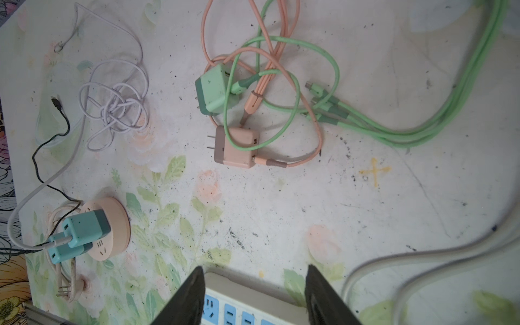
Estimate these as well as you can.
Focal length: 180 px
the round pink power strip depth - 0.302 meters
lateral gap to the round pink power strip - 0.239 meters to the left
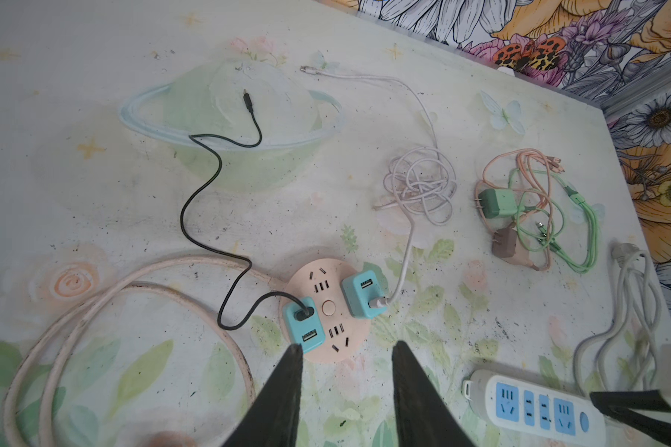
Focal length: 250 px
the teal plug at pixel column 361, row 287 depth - 0.242 meters
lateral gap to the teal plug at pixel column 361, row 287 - 0.011 meters to the right
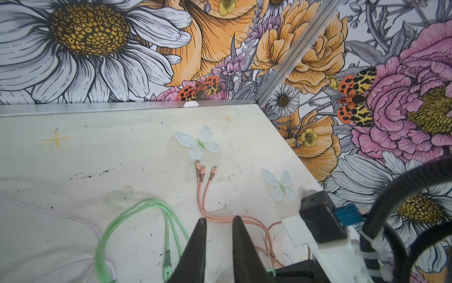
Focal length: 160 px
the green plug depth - 0.223 meters
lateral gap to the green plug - 0.076 meters to the left
